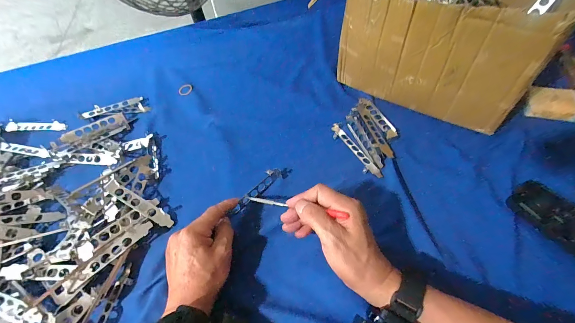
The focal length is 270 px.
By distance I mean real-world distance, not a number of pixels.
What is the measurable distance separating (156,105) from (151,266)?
0.35 m

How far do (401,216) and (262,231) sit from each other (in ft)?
0.64

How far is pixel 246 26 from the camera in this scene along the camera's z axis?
73.5cm

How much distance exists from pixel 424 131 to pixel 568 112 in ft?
0.76

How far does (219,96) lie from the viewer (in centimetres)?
57.1

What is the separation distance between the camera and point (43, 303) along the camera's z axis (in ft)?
1.10

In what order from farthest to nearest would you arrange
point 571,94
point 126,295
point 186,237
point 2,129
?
point 2,129 → point 571,94 → point 126,295 → point 186,237

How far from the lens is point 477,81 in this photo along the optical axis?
38.7 cm

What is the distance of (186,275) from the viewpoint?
295mm

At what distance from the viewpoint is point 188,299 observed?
0.28 m

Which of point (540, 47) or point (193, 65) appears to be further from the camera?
point (193, 65)

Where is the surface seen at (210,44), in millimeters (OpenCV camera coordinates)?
(-200, -303, 697)

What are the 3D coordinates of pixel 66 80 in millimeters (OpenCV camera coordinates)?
(-541, -198, 662)

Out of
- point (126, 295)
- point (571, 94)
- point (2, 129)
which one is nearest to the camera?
point (126, 295)

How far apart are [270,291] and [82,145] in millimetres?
445

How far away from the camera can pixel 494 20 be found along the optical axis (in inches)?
12.84

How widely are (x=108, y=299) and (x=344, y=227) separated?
0.31 m

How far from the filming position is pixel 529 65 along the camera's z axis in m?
0.34

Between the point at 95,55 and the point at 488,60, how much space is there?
83.6 centimetres

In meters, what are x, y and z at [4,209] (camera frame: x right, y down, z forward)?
(-0.446, 0.075, 0.424)

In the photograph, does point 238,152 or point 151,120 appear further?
point 151,120

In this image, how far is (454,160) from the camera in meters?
0.43

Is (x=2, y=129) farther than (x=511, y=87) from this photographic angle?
Yes
